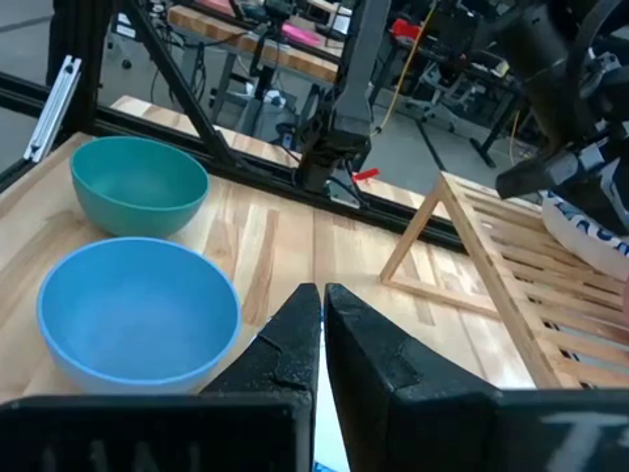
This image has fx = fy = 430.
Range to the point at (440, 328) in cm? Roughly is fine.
56
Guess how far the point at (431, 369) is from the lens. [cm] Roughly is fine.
7
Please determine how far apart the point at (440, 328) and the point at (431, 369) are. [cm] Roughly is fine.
52
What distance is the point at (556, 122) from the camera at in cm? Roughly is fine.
36
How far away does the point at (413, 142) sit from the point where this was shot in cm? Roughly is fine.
421
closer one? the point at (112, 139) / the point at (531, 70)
point at (531, 70)
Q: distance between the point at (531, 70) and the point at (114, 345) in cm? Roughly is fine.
42
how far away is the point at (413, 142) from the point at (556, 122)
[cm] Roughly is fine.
401
